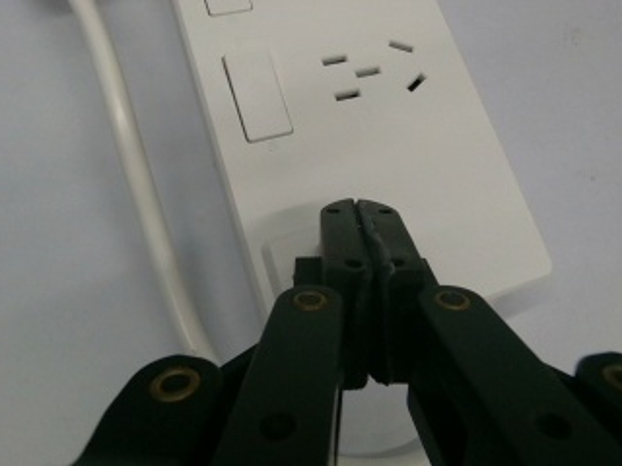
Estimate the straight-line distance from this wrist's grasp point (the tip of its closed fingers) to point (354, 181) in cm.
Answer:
2.0

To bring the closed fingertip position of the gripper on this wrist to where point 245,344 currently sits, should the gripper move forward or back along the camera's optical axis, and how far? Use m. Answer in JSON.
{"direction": "forward", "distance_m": 0.020}

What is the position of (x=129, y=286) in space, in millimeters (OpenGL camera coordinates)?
(-56, -16, -132)

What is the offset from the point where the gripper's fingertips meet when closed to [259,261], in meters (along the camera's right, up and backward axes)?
(-0.028, -0.005, -0.002)

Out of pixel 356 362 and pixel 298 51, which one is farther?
pixel 298 51

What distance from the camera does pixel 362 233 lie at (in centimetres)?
9.2

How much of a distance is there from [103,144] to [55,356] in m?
0.068

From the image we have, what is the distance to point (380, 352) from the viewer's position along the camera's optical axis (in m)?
0.081

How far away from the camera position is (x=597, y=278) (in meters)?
0.151

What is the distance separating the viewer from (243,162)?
0.394 feet

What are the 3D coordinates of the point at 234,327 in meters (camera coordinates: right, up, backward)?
(-0.024, -0.029, -0.133)

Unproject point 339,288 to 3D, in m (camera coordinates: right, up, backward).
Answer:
(0.005, -0.010, -0.079)

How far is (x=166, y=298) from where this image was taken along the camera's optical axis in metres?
0.118

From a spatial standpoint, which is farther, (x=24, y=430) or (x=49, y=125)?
(x=49, y=125)

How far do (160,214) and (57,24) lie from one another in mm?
91

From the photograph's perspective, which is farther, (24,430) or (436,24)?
(436,24)

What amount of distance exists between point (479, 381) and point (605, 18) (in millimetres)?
206

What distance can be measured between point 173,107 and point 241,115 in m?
0.039

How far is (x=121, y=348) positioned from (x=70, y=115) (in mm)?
80

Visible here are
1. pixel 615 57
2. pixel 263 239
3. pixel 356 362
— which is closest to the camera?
pixel 356 362

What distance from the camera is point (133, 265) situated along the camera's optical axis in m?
0.134

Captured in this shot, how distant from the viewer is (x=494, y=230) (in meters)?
0.123

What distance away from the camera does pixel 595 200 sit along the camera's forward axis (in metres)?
0.160

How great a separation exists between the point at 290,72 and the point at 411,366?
0.093 meters

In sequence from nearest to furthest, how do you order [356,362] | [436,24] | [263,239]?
[356,362] < [263,239] < [436,24]

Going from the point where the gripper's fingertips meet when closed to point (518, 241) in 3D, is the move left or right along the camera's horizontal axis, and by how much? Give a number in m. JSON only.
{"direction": "right", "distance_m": 0.048}

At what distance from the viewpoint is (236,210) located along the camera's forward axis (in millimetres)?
117
